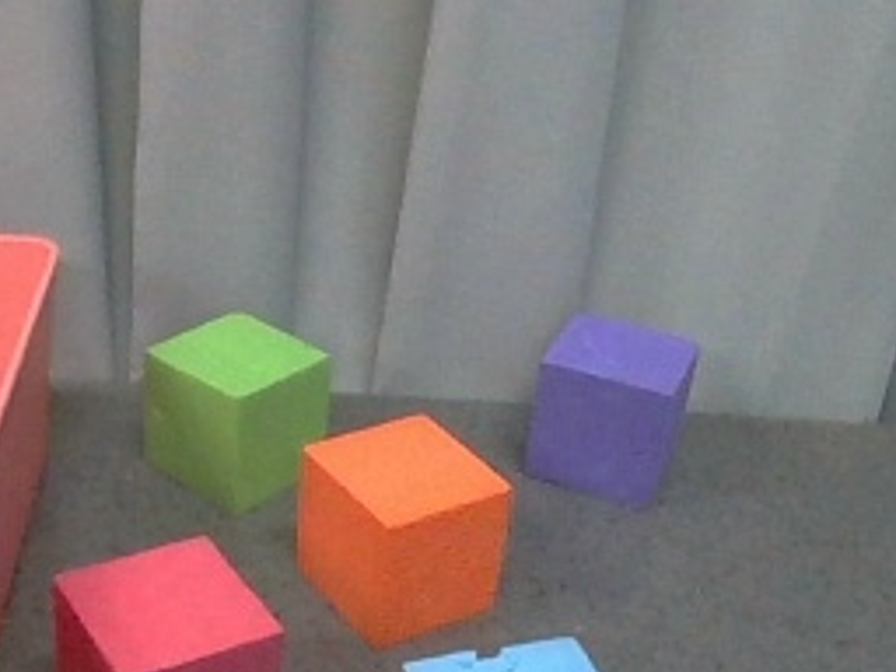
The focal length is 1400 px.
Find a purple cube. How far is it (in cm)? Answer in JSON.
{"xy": [617, 379], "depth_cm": 62.4}
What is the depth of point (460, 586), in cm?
56.1
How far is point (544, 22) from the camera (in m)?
0.616
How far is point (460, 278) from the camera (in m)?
0.690
